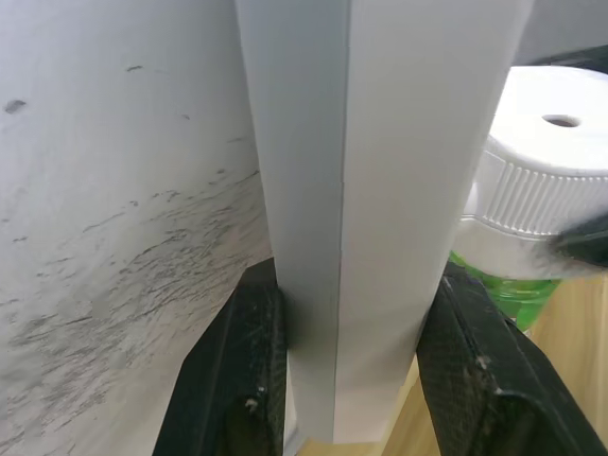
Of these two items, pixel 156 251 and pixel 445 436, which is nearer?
pixel 445 436

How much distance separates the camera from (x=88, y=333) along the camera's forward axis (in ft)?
0.302

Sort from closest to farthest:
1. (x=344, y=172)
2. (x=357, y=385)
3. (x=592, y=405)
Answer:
(x=344, y=172)
(x=357, y=385)
(x=592, y=405)

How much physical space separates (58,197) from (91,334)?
36 mm

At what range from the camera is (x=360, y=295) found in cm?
6.9

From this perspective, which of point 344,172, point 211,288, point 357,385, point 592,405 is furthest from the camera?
point 592,405

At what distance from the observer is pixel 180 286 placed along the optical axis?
110 millimetres

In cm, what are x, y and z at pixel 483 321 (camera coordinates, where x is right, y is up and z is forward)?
(2.9, -1.5, 6.6)

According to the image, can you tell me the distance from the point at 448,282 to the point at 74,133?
0.070m

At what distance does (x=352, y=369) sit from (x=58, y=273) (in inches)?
2.36

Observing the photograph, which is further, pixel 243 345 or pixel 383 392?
pixel 383 392

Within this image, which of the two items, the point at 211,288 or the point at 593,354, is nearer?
the point at 211,288

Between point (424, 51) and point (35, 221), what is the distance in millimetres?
66

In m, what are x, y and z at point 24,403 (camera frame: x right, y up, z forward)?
(-0.058, -0.036, 0.086)

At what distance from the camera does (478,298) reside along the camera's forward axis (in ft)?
0.235

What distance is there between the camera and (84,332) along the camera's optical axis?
91mm

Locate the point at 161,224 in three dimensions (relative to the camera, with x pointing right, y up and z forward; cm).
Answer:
(-3.2, 0.1, 9.4)

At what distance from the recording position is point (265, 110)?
2.17 inches

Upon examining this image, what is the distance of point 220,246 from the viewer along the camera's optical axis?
0.115 metres

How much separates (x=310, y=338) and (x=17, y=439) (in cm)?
6.7

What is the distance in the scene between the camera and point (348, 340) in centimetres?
7.7

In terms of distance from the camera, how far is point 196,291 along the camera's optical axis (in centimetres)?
11.6

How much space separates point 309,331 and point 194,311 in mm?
53
